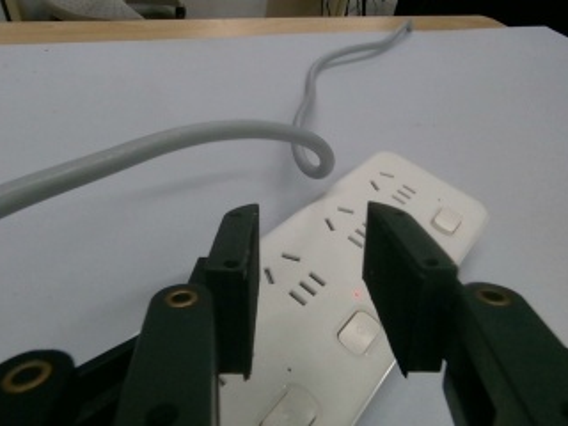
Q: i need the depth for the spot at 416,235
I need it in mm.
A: 86 millimeters.
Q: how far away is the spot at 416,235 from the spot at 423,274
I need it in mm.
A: 15 millimeters.
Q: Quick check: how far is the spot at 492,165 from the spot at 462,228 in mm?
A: 128 millimeters.
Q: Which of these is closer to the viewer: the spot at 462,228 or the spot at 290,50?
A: The spot at 462,228.
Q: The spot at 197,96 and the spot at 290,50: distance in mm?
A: 131 millimeters.
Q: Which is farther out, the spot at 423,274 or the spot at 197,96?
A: The spot at 197,96.
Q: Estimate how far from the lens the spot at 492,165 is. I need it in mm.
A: 293 millimeters.
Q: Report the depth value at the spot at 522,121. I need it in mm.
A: 355 millimeters.
